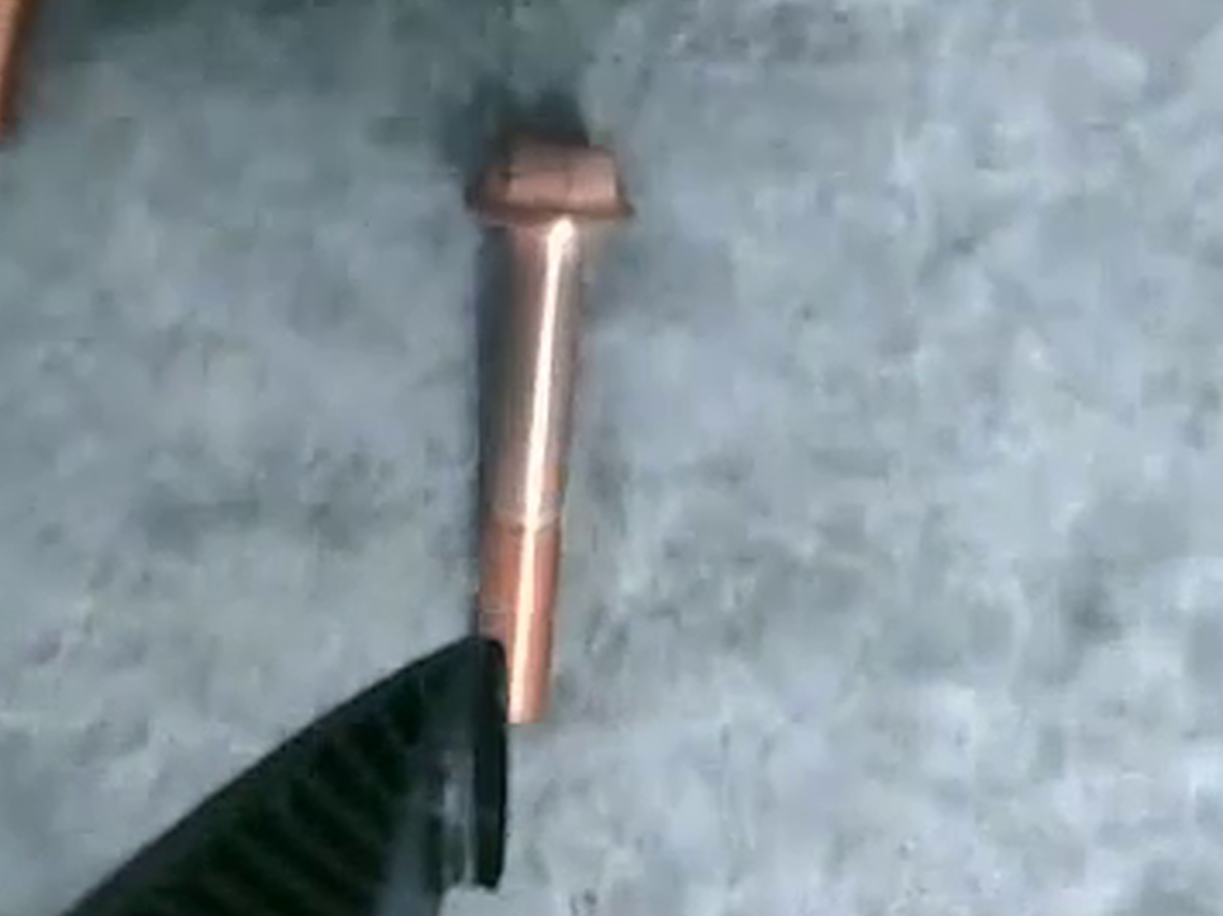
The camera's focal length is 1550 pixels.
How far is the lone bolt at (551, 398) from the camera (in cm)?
20.2
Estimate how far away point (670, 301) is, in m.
0.19
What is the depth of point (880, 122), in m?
0.19
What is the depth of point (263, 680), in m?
0.20
